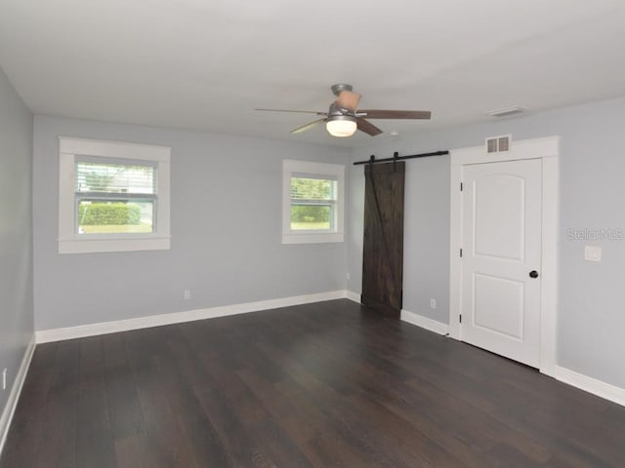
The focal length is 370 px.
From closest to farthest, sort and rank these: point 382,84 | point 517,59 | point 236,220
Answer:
point 517,59 < point 382,84 < point 236,220

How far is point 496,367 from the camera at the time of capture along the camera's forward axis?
3.65m

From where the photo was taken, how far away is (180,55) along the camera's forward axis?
238cm

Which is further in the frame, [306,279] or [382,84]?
[306,279]

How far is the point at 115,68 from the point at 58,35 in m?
0.50

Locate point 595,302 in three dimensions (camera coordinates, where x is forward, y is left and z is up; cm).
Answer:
(320, -243, -59)

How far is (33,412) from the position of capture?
274 cm

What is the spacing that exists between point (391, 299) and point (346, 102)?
3.34 metres

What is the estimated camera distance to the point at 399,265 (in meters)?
5.14

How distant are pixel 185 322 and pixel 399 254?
301 centimetres

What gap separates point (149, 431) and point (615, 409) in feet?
11.6

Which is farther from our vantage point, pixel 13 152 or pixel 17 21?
pixel 13 152

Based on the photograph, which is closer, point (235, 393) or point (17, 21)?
point (17, 21)

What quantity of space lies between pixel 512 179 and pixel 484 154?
16.7 inches

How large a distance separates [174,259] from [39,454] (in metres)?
2.71

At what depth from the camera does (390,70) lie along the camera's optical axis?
8.49ft

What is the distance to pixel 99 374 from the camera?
3.37m

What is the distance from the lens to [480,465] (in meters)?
2.22

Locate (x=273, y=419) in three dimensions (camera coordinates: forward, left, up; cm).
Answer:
(269, 28, -135)

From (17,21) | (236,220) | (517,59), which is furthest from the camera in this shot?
(236,220)

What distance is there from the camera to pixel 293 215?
5691 millimetres

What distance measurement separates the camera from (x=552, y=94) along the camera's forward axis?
9.86 ft

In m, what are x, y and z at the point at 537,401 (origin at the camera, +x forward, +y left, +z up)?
(3.01, -1.82, -1.36)
